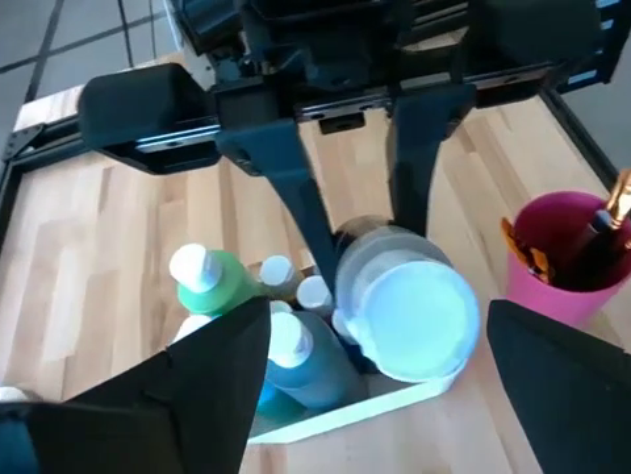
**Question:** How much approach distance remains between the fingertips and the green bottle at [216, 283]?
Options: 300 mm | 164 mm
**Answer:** 164 mm

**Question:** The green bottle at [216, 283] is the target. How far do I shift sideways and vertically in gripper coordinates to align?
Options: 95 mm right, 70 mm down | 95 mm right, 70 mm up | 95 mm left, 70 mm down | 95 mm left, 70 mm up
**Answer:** 95 mm left, 70 mm down

